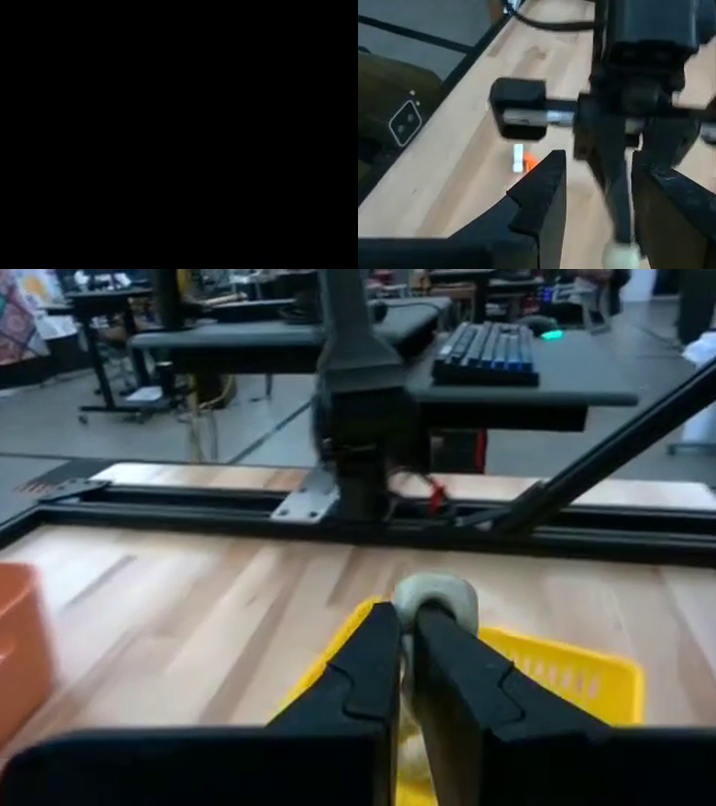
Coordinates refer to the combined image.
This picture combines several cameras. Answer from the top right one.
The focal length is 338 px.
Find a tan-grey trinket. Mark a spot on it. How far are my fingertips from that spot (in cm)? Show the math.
Where the fingertips would meet: pixel (606, 171), depth ≈ 10.9 cm
Tan-grey trinket: pixel (620, 258), depth ≈ 18.0 cm
Forward = object depth − fingertip depth = 18.0 − 10.9 = 7.1 cm
Right of the fingertips ≈ 1.5 cm
Down from the fingertips ≈ 5.9 cm
Straight-line distance = √(forward² + right² + down²) = √(7.1² + 1.5² + 5.9²) = 9.4 cm
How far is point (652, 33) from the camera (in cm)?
16.9
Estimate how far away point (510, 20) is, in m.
0.613
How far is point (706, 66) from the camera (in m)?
0.568
